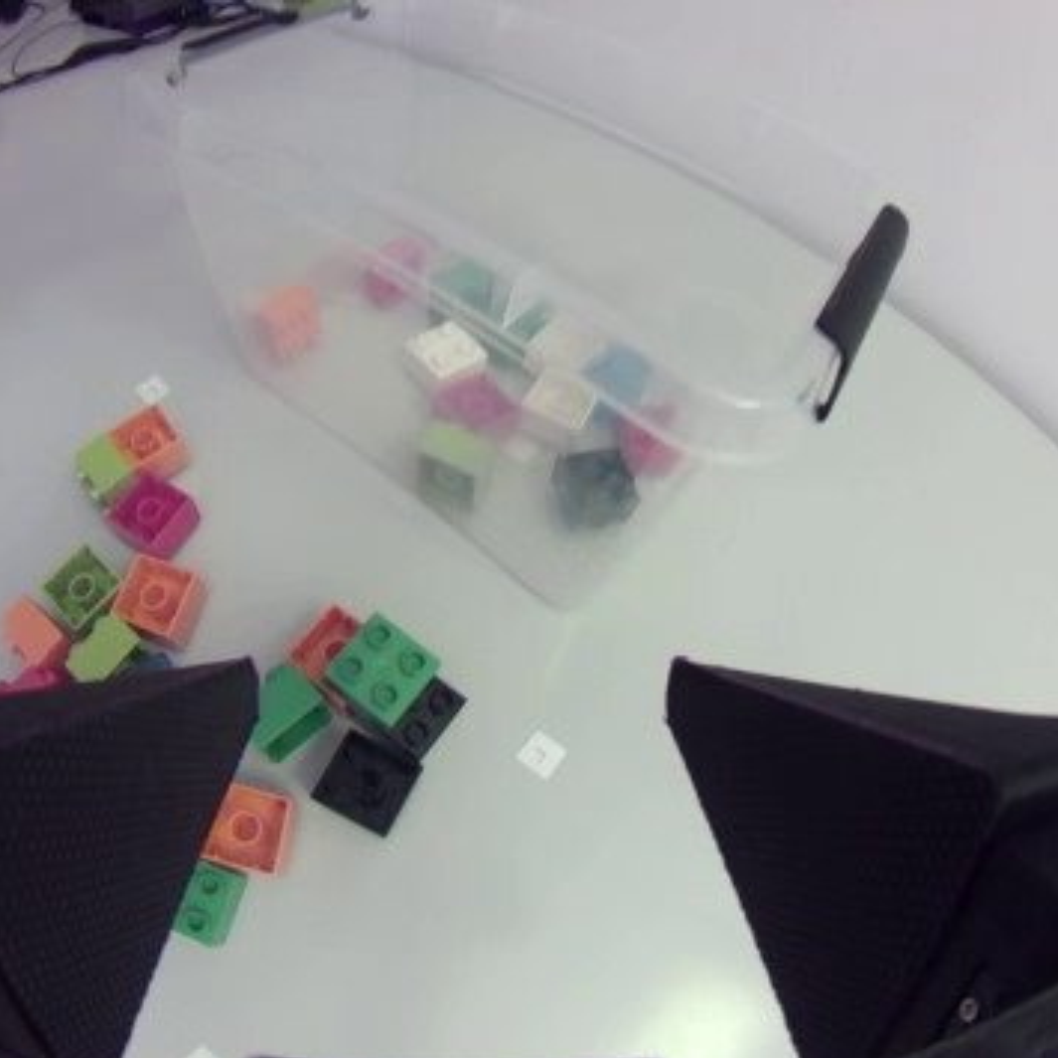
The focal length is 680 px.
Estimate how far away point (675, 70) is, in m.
0.246
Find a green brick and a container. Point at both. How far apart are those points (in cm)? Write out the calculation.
Green brick: pixel (382, 669), depth ≈ 23.7 cm
Container: pixel (514, 195), depth ≈ 34.0 cm
Difference across the image ≈ 23.3 cm
Depth difference = 34.0 - 23.7 = 10.3 cm
Distance = √(difference across the image² + depth difference²) = √(23.3² + 10.3²) = 25.5 cm
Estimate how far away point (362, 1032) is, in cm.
19.8
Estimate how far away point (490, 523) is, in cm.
28.5
